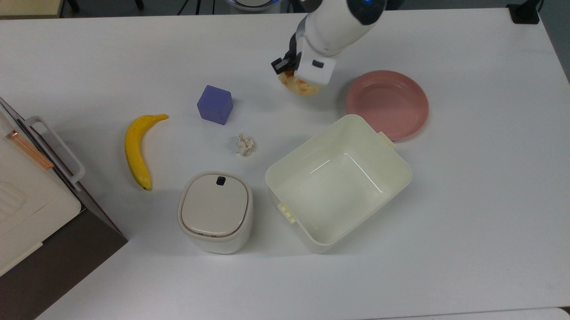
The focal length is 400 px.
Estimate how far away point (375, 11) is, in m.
0.583
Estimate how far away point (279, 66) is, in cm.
80.6
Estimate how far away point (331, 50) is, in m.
0.679
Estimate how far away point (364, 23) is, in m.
0.585
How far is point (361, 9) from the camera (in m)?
0.572
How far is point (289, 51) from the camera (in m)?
0.777
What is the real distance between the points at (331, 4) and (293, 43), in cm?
17.2
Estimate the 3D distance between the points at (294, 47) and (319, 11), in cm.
13.7
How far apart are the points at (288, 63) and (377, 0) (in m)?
0.255
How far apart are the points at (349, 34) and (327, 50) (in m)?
0.079
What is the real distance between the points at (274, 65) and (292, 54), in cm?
5.4
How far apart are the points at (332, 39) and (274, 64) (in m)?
0.198
